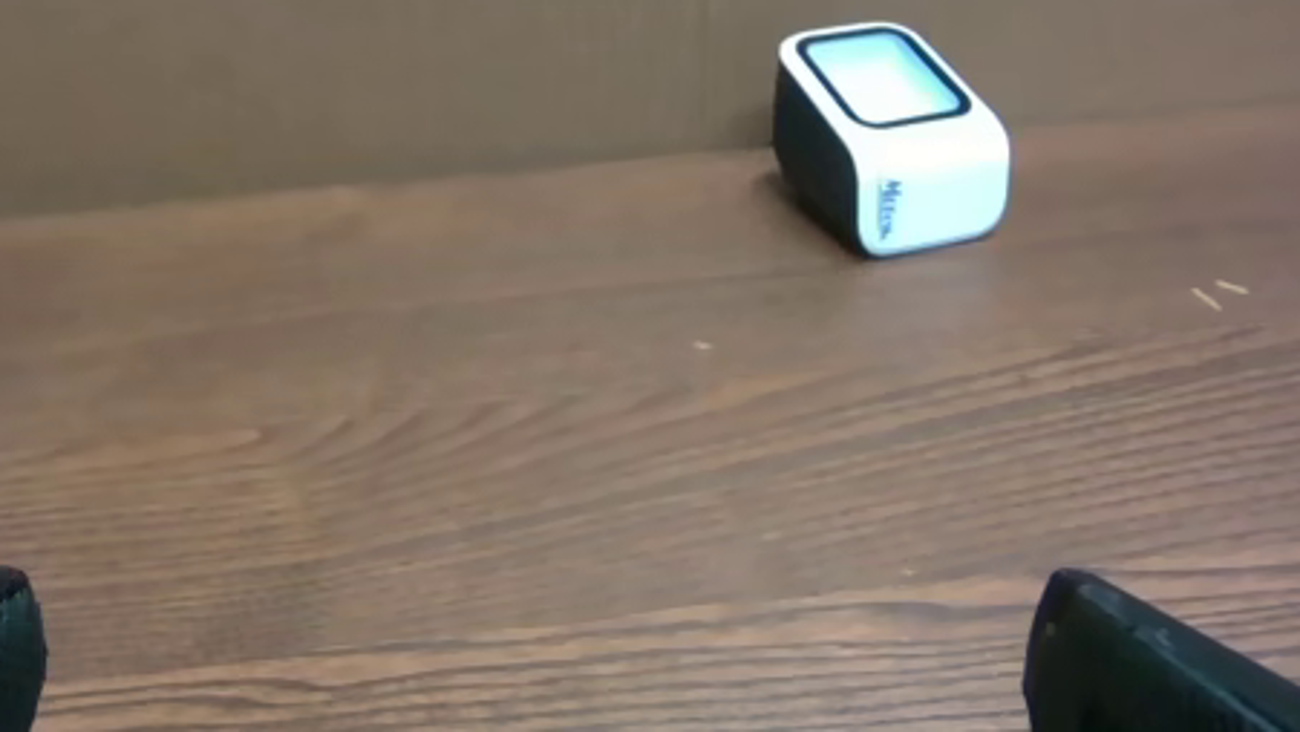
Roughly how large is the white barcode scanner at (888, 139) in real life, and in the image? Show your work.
Actual span ≈ 12.0 cm
Edges: (776, 139), (1007, 139)
Span in the image = 1007 - 776 = 231 px
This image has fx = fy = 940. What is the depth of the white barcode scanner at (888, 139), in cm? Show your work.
Distance from the camera = focal length · actual span / span in the image = 940 · 12.0 / 231 = 48.8 cm
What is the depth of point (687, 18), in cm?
59.8
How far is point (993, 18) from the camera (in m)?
0.60
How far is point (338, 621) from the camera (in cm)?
30.9
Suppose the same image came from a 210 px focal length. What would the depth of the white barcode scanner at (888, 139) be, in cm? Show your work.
Distance from the camera = focal length · actual span / span in the image = 210 · 12.0 / 231 = 10.9 cm
